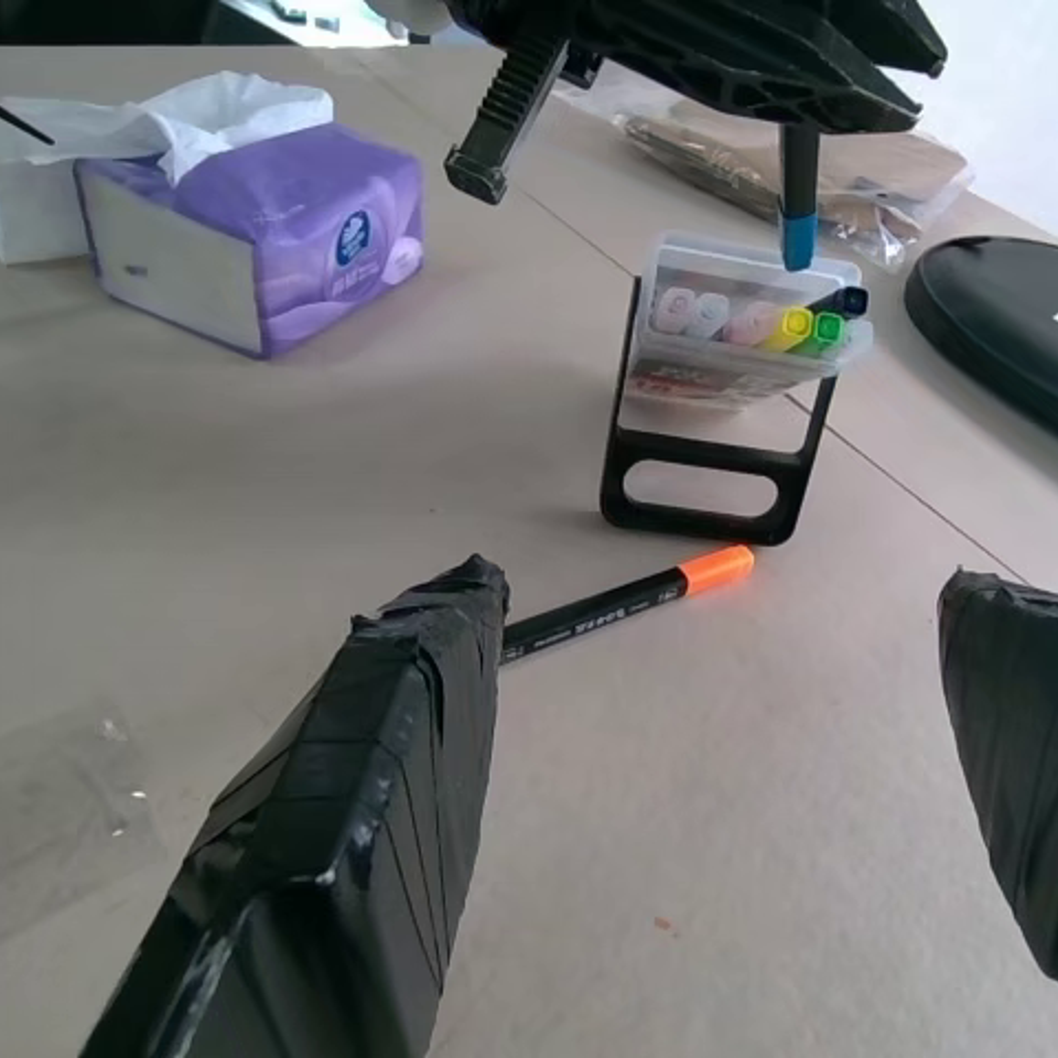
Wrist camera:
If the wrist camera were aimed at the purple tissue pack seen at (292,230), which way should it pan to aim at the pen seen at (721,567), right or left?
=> right
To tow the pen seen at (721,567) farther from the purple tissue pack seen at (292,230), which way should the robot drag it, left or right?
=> right
